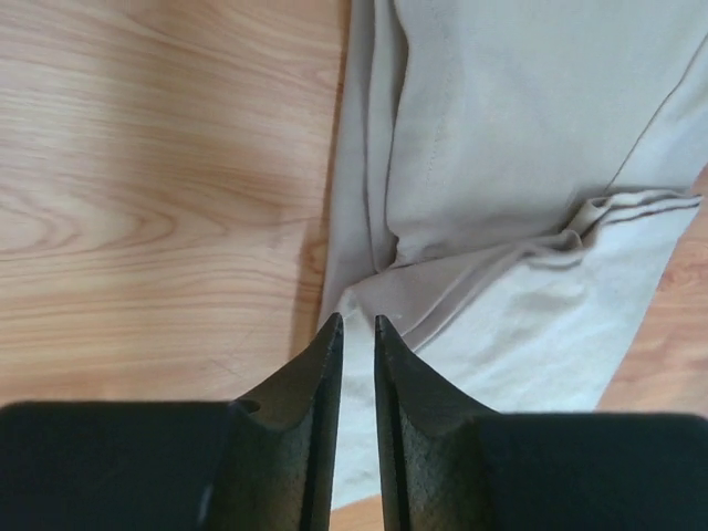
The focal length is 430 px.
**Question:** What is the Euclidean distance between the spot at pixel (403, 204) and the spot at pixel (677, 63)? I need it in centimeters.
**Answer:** 15.0 centimeters

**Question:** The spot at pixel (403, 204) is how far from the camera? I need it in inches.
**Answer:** 6.7 inches

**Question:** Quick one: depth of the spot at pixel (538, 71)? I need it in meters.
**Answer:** 0.171 meters

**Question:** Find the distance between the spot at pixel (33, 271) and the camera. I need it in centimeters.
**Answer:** 14.0 centimeters

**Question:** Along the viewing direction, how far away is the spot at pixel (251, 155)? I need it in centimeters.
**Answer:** 14.9 centimeters

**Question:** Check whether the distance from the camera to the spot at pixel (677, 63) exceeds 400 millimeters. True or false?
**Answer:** false

